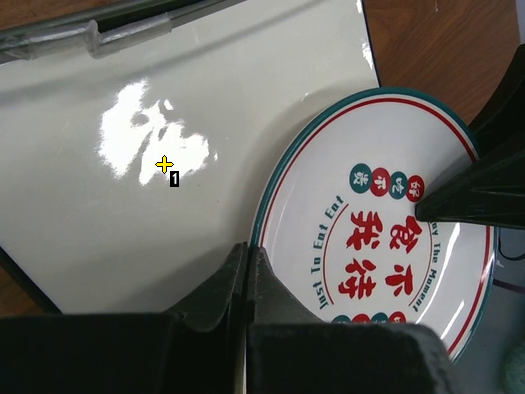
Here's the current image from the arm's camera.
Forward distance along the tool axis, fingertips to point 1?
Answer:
About 2.1 cm
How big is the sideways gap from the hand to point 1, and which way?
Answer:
Left: 3.5 cm
